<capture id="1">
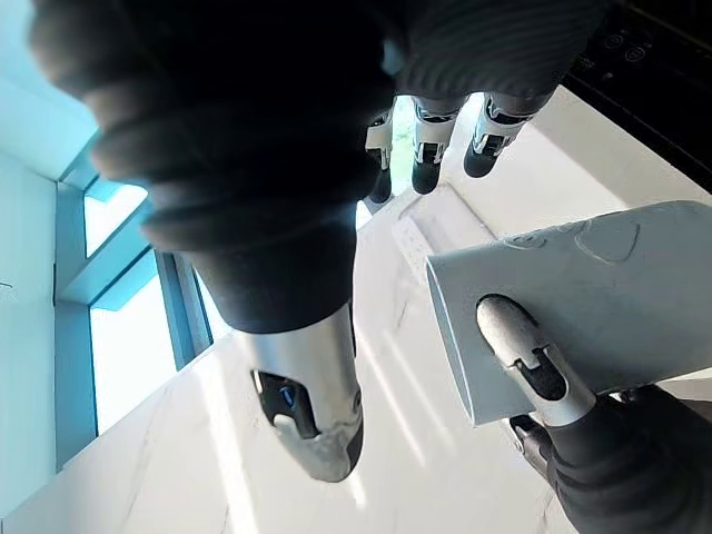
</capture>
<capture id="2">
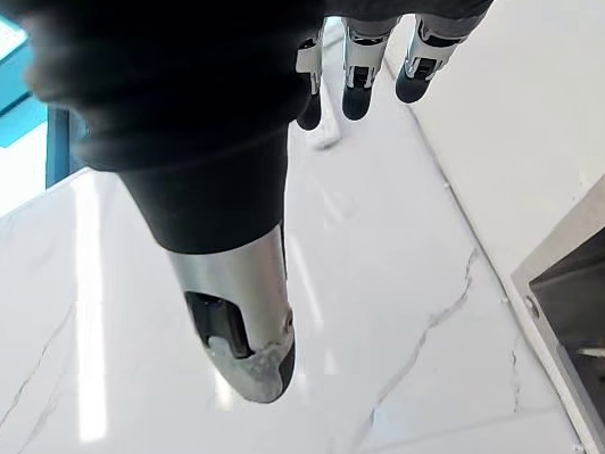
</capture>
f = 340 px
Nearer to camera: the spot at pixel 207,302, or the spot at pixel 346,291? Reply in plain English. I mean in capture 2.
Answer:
That would be the spot at pixel 207,302.
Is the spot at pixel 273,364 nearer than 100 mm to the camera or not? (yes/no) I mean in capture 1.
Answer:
yes
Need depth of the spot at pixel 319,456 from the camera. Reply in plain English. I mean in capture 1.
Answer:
I'd estimate 78 mm.
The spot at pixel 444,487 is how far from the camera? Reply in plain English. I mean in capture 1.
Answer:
That's 601 mm.
